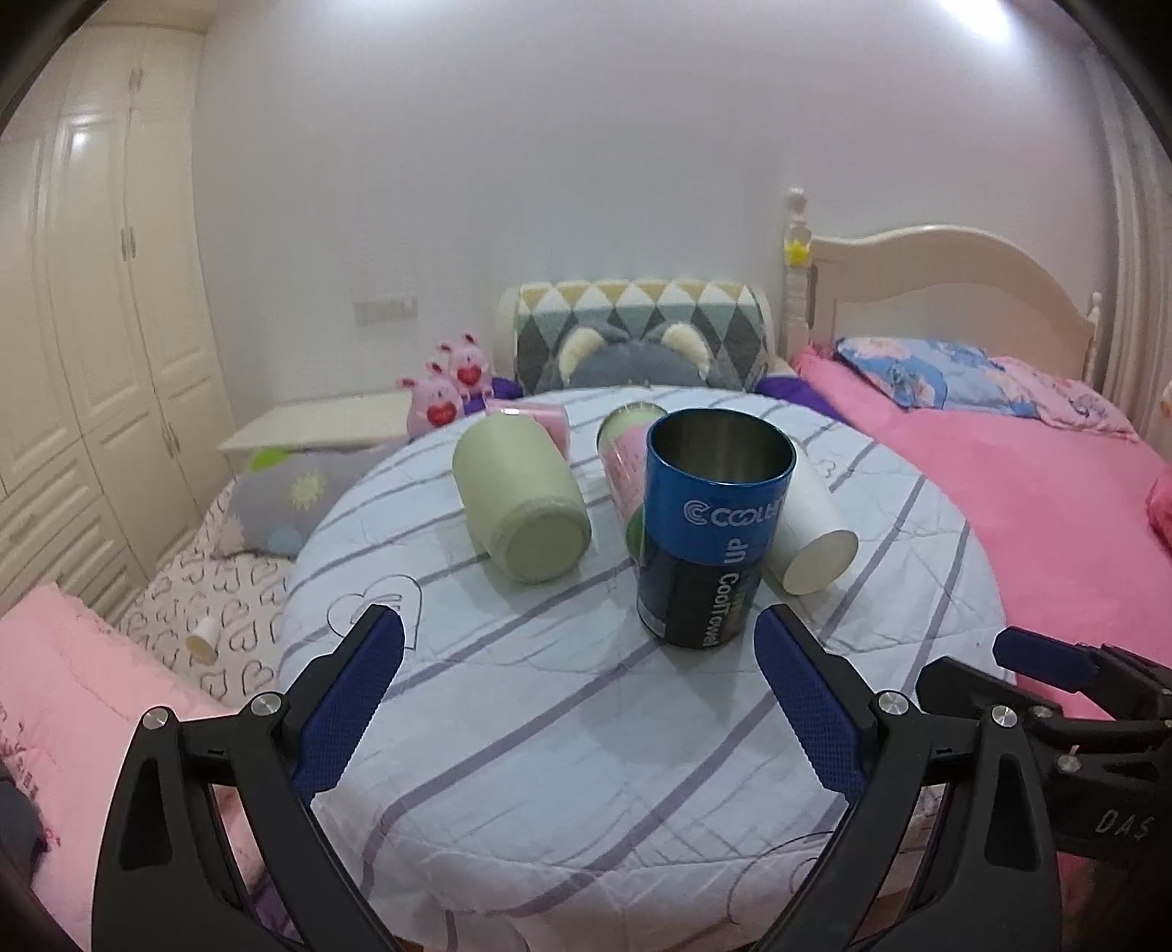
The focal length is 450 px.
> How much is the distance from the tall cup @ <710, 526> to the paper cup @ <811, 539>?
0.08 metres
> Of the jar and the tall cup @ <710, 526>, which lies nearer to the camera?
The tall cup
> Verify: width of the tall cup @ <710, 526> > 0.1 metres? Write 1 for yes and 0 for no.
0
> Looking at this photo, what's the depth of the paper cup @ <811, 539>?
0.21 metres
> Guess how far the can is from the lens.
0.30 metres
